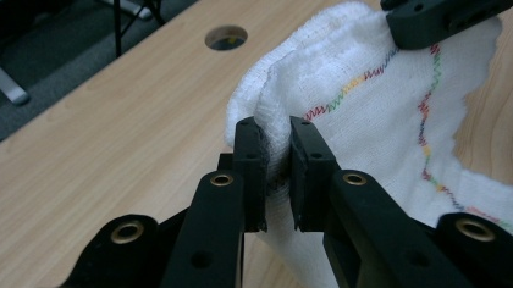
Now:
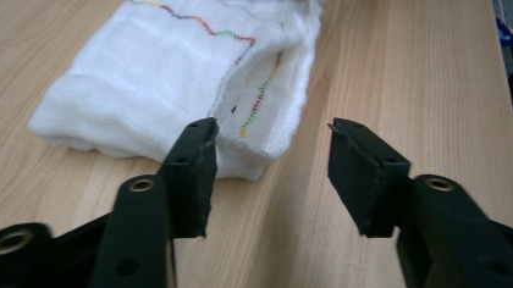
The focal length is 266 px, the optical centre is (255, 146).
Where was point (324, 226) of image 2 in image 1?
out of view
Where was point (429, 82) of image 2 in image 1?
out of view
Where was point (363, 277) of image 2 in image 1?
out of view
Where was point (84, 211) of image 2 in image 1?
out of view
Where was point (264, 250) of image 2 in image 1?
out of view
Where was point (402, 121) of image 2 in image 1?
out of view
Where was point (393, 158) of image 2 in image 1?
on the gripper
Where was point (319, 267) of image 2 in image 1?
out of view
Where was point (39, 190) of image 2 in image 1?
out of view
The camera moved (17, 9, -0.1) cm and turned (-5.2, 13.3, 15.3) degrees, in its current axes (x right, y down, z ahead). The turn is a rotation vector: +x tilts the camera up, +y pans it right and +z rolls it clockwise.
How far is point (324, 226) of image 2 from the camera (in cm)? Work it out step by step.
Same point in image 1: out of view, so can't triangulate
Depth ≈ 13.9 cm
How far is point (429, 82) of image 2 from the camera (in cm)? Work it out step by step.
Same point in image 1: out of view, so can't triangulate
Depth ≈ 18.2 cm
